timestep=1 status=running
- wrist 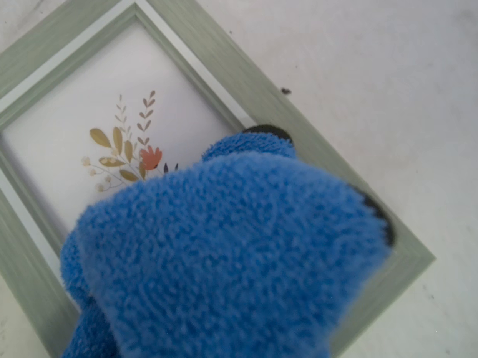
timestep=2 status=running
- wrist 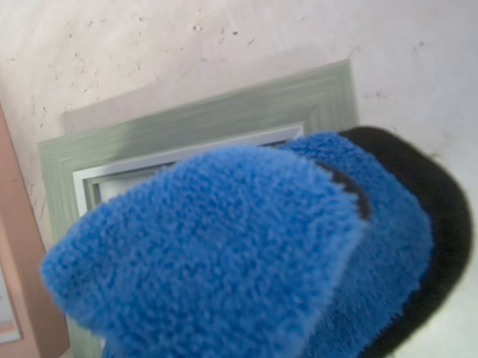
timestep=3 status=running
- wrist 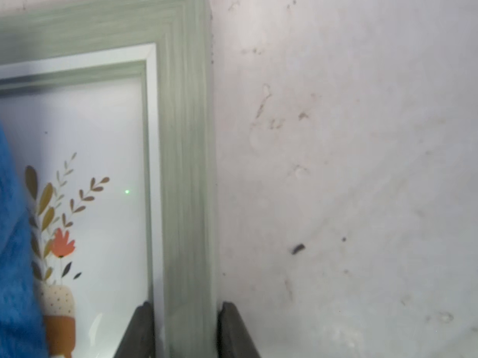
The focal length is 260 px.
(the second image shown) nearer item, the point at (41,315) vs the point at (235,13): The point at (235,13).
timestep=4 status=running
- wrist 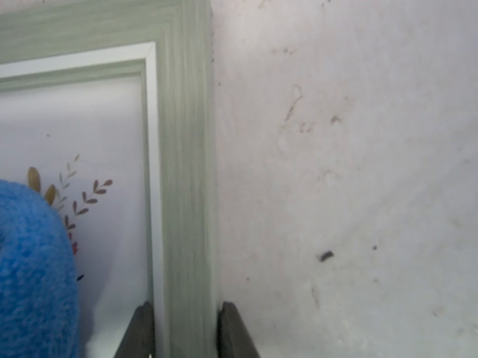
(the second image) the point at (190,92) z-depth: 12cm.
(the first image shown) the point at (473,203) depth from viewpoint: 15cm.
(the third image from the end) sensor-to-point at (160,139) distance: 11cm.
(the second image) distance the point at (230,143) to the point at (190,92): 4cm.
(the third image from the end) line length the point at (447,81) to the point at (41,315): 23cm.
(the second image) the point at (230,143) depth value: 11cm.
